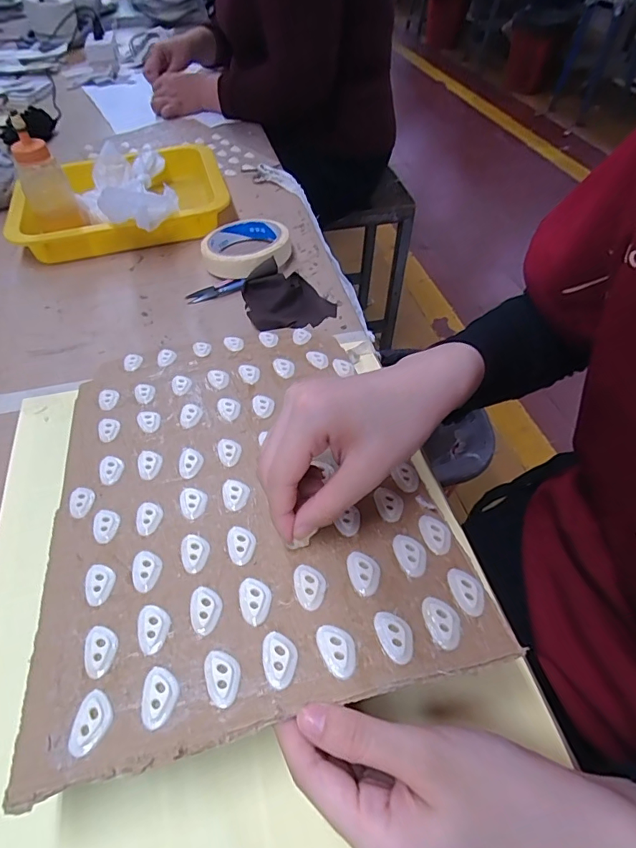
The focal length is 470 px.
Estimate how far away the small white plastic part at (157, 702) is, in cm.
22.3
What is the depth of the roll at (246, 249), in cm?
51.8
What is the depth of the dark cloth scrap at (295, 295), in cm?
46.5
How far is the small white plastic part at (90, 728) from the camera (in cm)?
21.7
